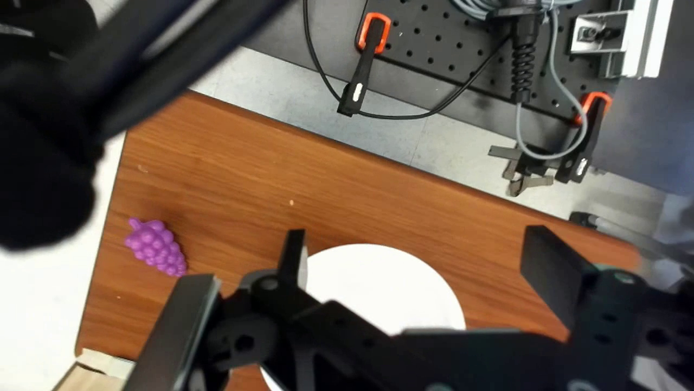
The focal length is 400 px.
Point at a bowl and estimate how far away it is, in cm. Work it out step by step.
Location: (379, 282)
Endpoints: (315, 253), (465, 325)
Span in the image = sqrt((465 - 315)^2 + (325 - 253)^2) = 166 px
Actual span: about 16.5 cm
Distance = focal length * actual span / span in the image = 400 * 16.5 / 166 = 39.8 cm
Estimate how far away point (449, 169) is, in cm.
123.0
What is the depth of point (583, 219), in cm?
125.9
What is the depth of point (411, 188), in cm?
43.3
